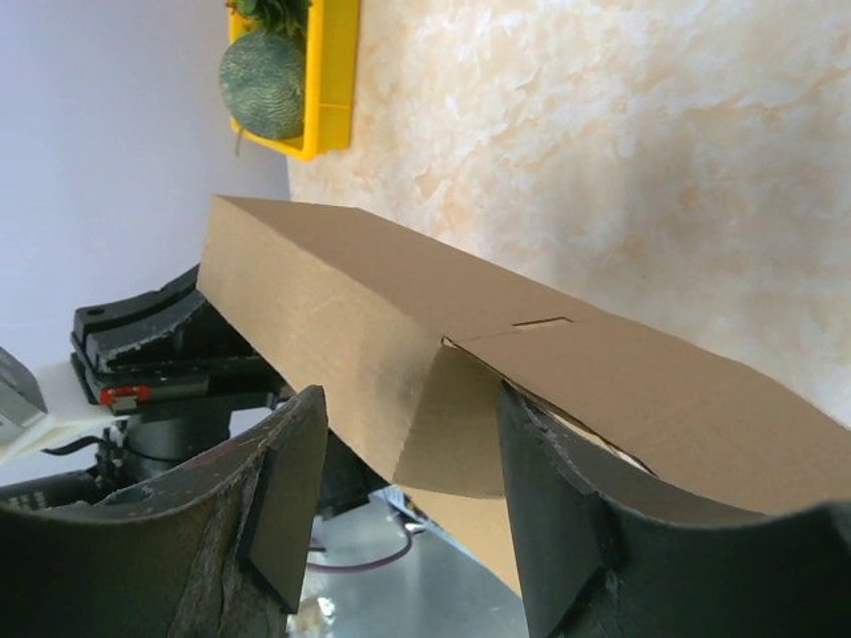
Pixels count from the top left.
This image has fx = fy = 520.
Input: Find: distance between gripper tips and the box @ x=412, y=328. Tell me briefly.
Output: The box @ x=412, y=328 is located 0.7 in from the end effector's fingertips.
